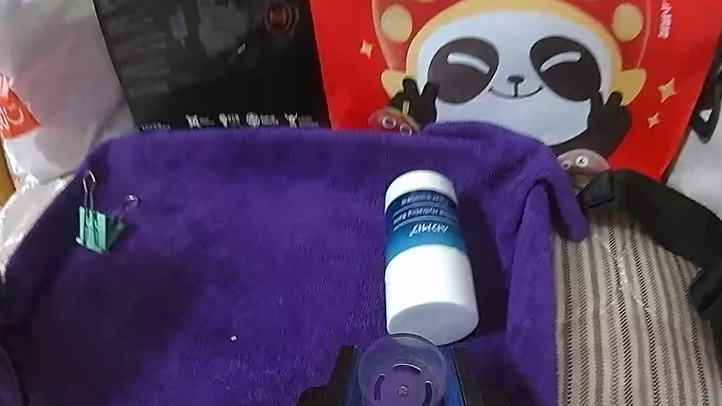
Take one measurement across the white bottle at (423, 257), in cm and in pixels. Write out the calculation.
True span ≈ 3.2 cm
Edge pixels: (386, 259), (467, 256)
Span in pixels = √((467 - 386)² + (259 - 256)²) = 81 px
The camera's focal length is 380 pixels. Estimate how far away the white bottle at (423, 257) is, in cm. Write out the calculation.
Depth = focal length × true span / span in pixels = 380 × 3.2 / 81 = 15.0 cm
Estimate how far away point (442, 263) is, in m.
0.145
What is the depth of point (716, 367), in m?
0.146
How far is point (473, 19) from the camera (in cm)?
16.3
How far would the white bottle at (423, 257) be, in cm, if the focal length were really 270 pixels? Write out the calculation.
Depth = focal length × true span / span in pixels = 270 × 3.2 / 81 = 10.7 cm
